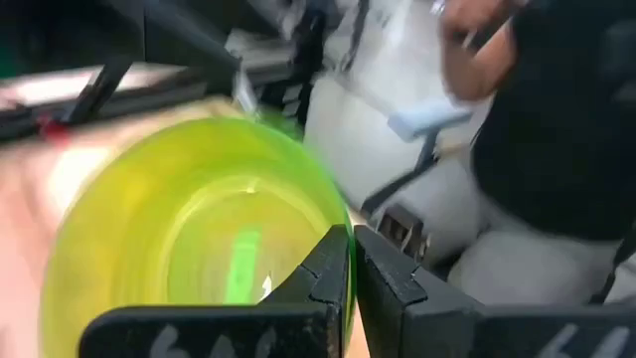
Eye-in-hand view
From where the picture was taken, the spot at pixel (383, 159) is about 201 cm away.
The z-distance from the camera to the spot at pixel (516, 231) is 71 cm.
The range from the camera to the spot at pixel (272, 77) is 68 cm.
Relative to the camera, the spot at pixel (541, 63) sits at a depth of 58 cm.
